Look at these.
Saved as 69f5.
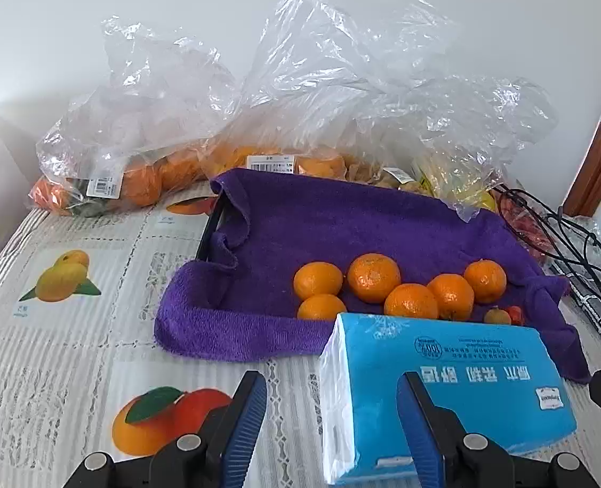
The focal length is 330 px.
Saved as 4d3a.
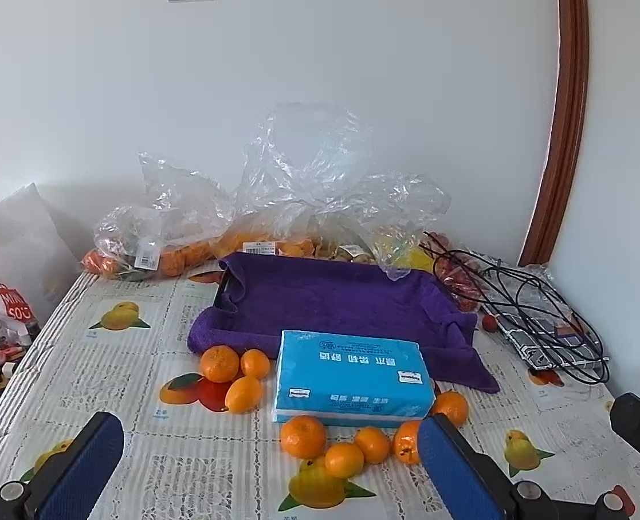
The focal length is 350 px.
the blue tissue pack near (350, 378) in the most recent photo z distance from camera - 315 mm
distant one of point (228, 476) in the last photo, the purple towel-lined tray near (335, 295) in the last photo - the purple towel-lined tray near (335, 295) in the last photo
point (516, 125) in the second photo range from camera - 663 mm
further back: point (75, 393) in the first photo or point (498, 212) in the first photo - point (498, 212) in the first photo
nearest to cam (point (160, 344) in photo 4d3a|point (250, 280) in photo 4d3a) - point (160, 344) in photo 4d3a
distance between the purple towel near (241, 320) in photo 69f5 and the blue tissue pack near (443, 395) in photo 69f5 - 120 mm
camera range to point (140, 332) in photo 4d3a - 408 mm
